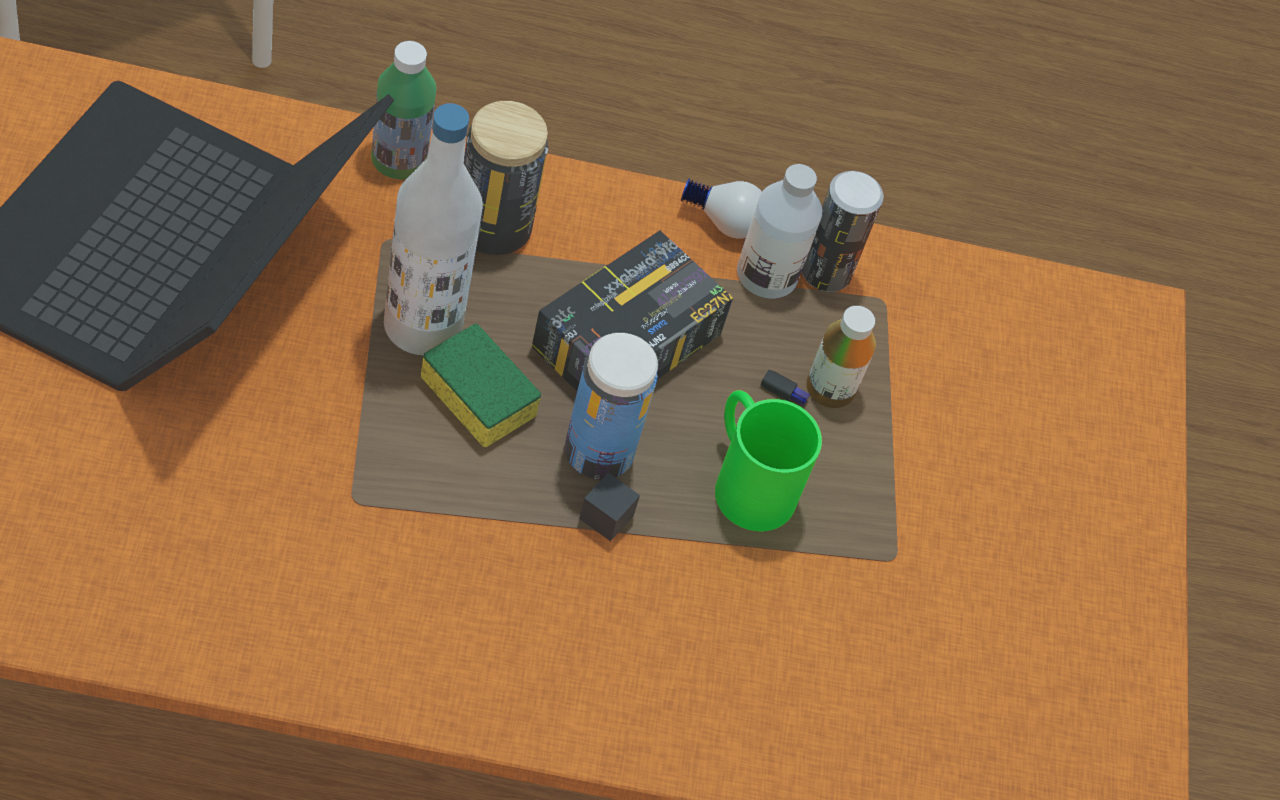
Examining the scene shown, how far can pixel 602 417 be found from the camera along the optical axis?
6.380 feet

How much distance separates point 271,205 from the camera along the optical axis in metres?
2.078

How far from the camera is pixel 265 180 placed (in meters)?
2.151

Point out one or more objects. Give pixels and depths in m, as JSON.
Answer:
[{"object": "bulb", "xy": [725, 204], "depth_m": 2.183}]

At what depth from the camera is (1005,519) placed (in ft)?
6.840

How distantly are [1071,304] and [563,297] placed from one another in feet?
1.788

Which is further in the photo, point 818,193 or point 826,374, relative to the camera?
point 818,193

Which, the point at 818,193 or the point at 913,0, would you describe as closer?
the point at 818,193

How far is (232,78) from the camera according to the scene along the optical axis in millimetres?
3204

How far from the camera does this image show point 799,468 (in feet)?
6.399

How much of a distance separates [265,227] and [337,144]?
0.105m

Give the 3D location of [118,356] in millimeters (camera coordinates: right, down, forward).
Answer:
(-479, -40, 2011)

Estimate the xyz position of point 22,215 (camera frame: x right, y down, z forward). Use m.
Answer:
(-0.587, -0.175, 2.082)

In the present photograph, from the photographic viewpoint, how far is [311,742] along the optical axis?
2.648 m

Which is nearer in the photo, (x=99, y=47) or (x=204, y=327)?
(x=204, y=327)

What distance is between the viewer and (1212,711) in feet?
9.434

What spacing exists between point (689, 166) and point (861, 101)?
0.319 metres

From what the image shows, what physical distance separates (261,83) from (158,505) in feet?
4.540
